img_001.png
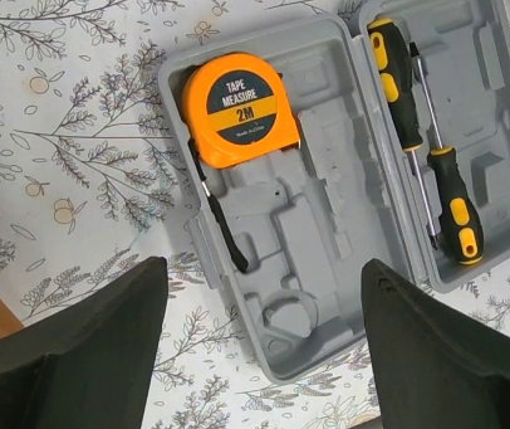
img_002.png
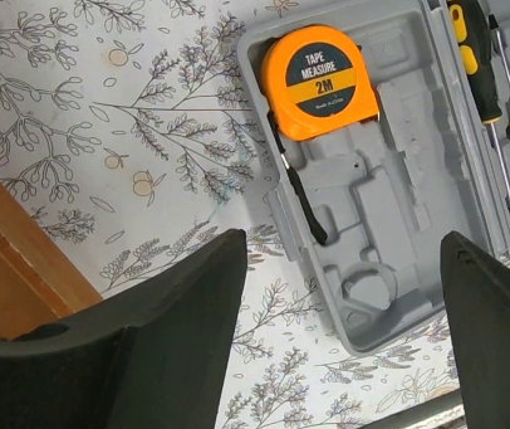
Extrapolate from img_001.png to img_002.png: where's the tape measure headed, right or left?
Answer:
Right.
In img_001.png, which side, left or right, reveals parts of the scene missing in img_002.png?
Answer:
Right.
